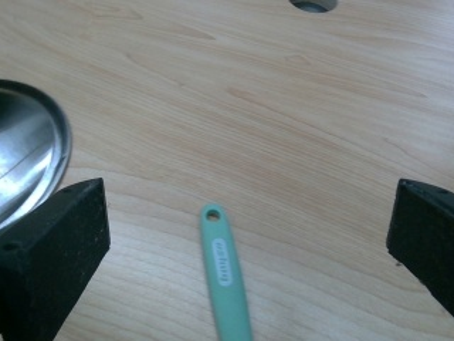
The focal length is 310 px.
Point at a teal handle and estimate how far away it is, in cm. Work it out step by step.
Location: (222, 266)
Edges: (208, 277), (240, 270)
Apparent size = √((240 - 208)² + (277 - 270)²) = 33 px
True size ≈ 1.6 cm
Distance = focal length · true size / apparent size = 310 · 1.6 / 33 = 15.0 cm
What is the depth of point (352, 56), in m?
0.261
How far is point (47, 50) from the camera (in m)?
0.252
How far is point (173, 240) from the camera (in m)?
0.169
